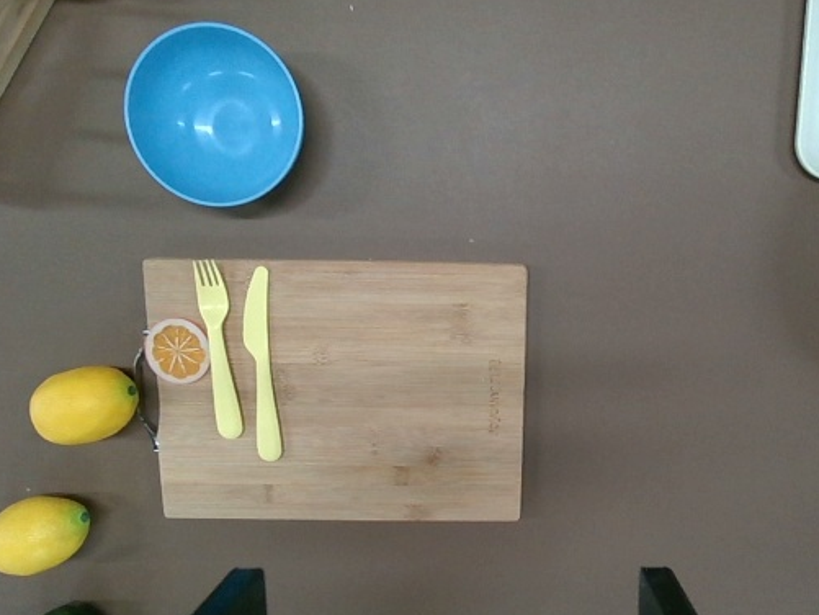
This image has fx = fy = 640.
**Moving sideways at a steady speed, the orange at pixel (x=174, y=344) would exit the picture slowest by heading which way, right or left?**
right

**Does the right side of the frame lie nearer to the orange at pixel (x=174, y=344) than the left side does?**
no

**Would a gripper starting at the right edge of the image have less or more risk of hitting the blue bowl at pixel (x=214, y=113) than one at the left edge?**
less

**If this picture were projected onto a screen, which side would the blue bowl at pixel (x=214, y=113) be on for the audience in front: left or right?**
left

